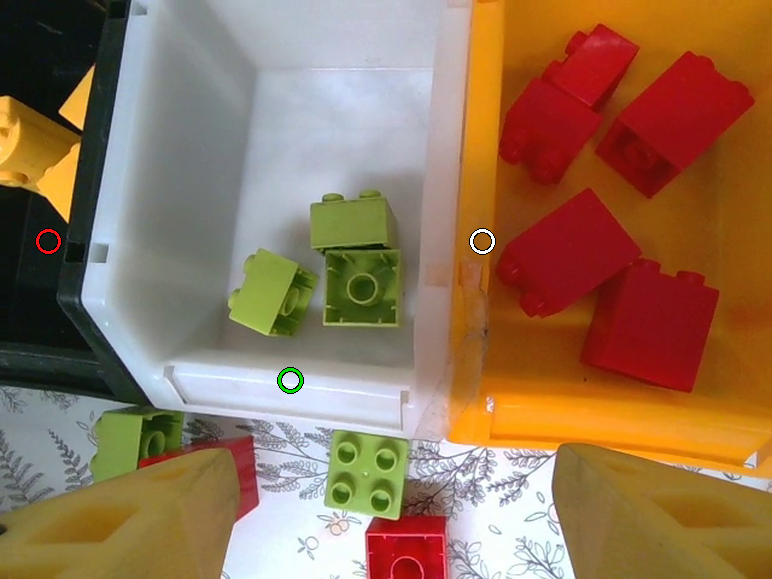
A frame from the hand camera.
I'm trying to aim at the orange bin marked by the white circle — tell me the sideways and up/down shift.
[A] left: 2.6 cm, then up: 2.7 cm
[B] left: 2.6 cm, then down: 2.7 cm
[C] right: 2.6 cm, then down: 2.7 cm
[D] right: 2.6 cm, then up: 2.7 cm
[D] right: 2.6 cm, then up: 2.7 cm
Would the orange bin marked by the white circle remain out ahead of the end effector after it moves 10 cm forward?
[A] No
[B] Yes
[A] No
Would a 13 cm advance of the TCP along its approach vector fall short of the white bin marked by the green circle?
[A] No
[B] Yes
[A] No
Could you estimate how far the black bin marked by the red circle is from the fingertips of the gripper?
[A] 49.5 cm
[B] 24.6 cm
[B] 24.6 cm
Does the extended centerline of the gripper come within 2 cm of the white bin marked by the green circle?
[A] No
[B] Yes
[A] No
